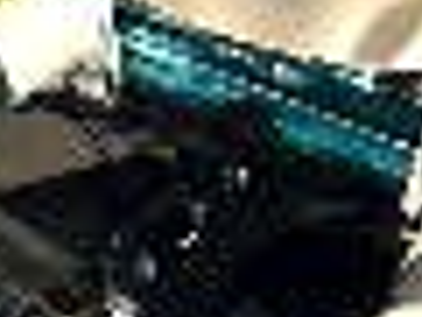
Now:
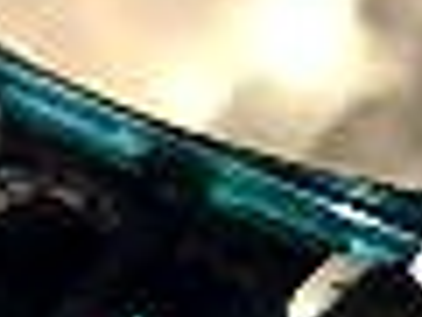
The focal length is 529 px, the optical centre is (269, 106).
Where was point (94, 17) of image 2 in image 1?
out of view
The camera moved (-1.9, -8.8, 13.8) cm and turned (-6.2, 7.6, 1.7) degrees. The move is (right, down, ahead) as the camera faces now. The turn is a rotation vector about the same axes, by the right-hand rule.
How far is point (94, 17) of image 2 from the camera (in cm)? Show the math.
Same point in image 1: out of view, so can't triangulate
Estimated depth ≈ 19.5 cm
